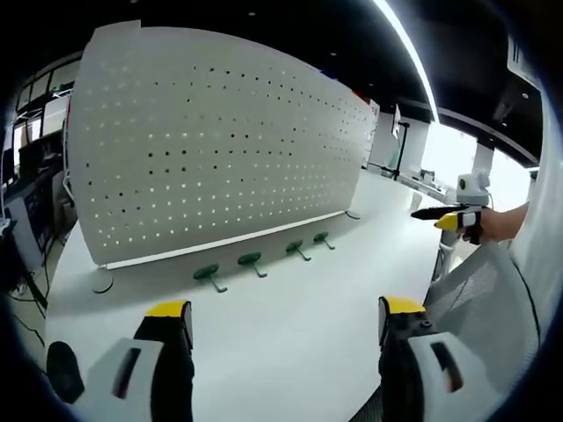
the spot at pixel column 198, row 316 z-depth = 198 millimeters.
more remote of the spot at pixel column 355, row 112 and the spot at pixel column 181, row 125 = The spot at pixel column 355, row 112.
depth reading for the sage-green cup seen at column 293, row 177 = Sage-green cup not found.
